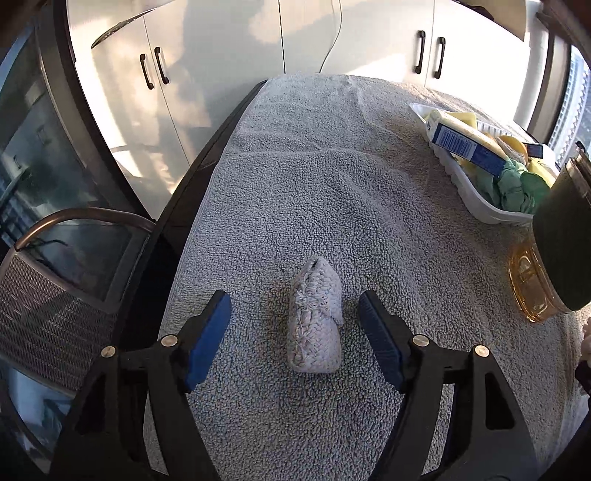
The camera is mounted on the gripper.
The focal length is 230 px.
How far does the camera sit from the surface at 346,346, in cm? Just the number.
10.6
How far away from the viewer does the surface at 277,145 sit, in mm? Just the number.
219
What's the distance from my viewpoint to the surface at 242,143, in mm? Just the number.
224
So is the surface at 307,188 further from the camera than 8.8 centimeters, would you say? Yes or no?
Yes.
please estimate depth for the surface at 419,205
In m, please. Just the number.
0.157
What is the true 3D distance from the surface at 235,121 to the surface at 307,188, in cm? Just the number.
17.9
